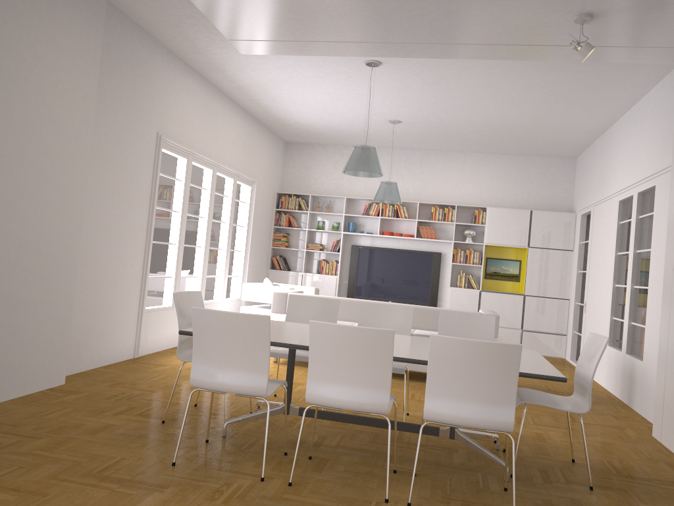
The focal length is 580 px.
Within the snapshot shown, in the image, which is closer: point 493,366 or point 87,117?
point 493,366

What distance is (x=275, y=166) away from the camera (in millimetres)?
10837

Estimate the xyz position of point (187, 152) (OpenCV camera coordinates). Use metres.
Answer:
(-1.87, -1.10, 7.29)

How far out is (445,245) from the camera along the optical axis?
10.6 metres

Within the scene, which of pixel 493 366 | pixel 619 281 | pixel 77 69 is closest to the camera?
pixel 493 366

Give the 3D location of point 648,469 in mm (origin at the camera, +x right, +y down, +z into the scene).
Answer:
(2211, 1624, 4148)

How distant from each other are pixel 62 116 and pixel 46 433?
2.47 meters

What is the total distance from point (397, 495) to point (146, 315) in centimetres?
426

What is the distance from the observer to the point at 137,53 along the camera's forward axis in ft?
19.8

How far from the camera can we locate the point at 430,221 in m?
10.4

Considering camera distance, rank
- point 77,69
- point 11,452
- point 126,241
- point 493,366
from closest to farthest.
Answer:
point 493,366 < point 11,452 < point 77,69 < point 126,241

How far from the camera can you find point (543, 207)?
34.2 ft

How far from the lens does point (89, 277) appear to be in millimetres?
5548

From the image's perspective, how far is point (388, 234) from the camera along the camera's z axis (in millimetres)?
10600

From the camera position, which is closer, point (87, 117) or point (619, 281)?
point (87, 117)

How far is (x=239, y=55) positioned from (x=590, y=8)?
12.4 ft

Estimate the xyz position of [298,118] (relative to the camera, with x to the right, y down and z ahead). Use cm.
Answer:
(-62, -196, 934)

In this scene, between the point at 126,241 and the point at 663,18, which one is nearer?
the point at 663,18

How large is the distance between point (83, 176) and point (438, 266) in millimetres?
6898

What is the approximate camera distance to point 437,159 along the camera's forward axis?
426 inches

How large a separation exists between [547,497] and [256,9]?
424cm

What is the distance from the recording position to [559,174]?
10404 mm

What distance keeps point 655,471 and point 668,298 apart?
5.17ft
